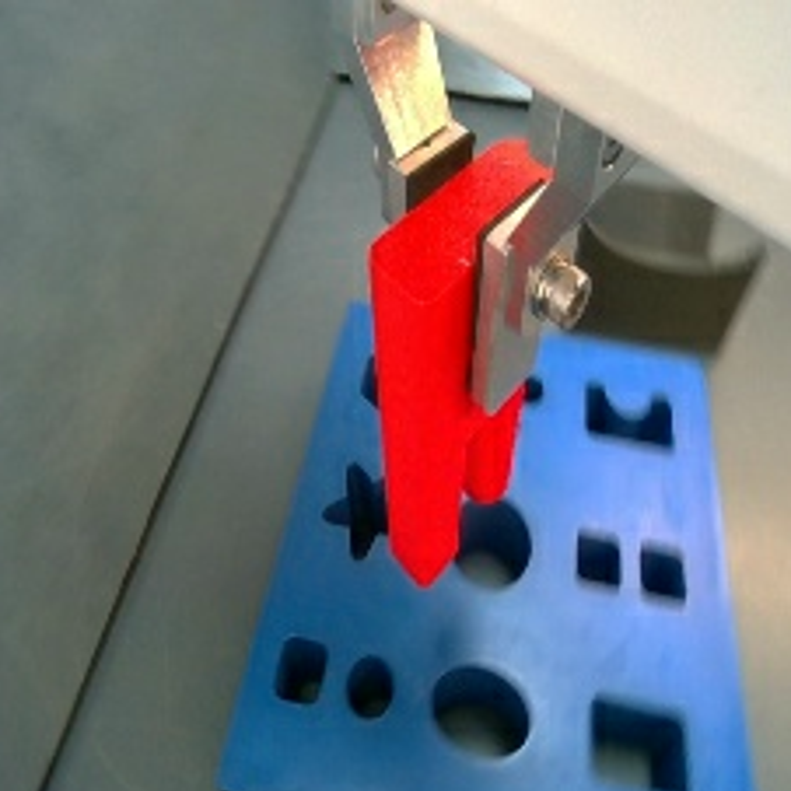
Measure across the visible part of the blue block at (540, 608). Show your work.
True size ≈ 22.6 cm
Edges: (279, 562), (734, 642)
Size in the image = sqrt((734 - 279)^2 + (642 - 562)^2) = 462 px
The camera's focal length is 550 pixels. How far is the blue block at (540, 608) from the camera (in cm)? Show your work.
Distance = focal length * true size / size in the image = 550 * 22.6 / 462 = 26.9 cm
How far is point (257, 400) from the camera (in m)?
0.390
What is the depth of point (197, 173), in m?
0.416
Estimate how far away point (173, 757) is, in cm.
28.5
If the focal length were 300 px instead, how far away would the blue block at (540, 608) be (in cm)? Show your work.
Distance = focal length * true size / size in the image = 300 * 22.6 / 462 = 14.7 cm
